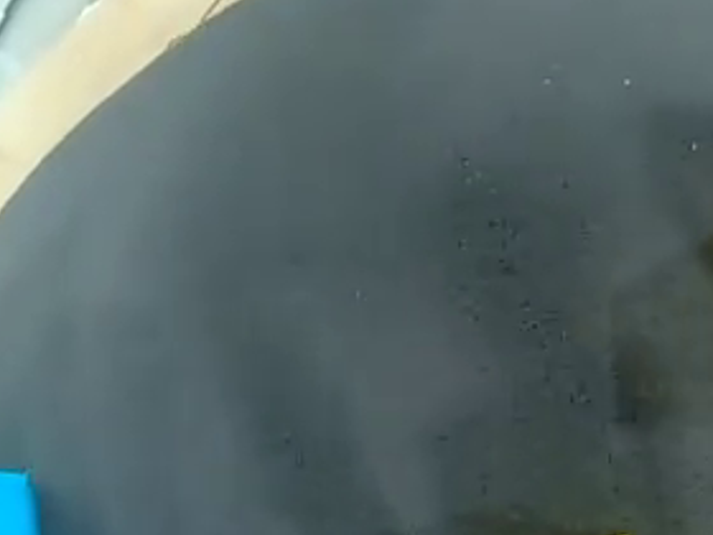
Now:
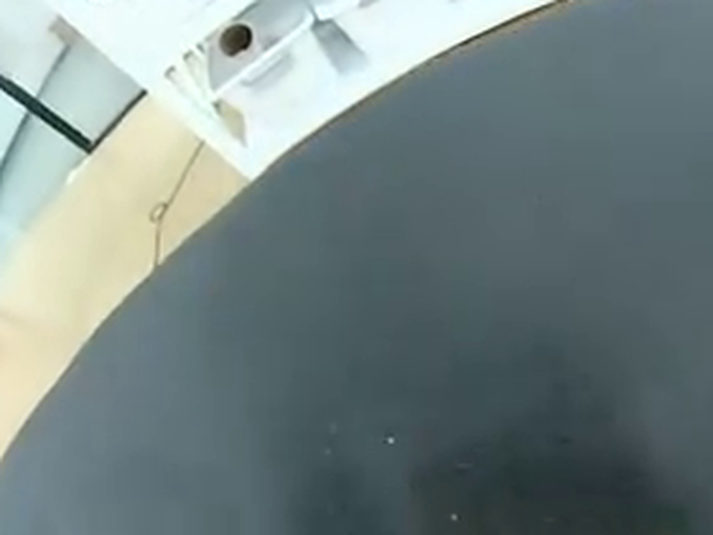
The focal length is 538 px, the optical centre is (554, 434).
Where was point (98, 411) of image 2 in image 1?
[200, 75]
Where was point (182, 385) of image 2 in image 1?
[344, 34]
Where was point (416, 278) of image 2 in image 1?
out of view
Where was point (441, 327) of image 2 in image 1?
[676, 17]
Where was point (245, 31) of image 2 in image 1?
out of view
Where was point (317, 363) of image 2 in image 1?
[538, 18]
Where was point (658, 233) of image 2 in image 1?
out of view
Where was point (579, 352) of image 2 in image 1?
out of view
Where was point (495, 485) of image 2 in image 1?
out of view
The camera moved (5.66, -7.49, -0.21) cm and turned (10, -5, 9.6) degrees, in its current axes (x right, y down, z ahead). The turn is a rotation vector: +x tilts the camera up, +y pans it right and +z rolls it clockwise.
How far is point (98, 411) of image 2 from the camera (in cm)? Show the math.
In image 1: (200, 75)
Lens distortion: too large to triangulate
Depth by eye: about 16.6 cm
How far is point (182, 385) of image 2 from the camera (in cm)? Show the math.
In image 1: (344, 34)
Lens distortion: too large to triangulate
Depth by eye: about 15.5 cm
